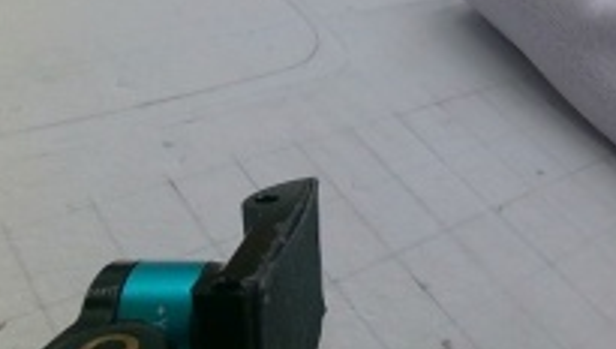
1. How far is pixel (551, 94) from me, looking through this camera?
Roughly 24.6 cm from the viewpoint.
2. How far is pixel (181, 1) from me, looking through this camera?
Roughly 24.8 cm from the viewpoint.
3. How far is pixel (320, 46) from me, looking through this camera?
Roughly 24.2 cm from the viewpoint.
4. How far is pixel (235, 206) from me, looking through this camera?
Roughly 17.6 cm from the viewpoint.
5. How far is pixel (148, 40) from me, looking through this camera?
Roughly 22.6 cm from the viewpoint.
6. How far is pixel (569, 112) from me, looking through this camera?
Roughly 23.9 cm from the viewpoint.
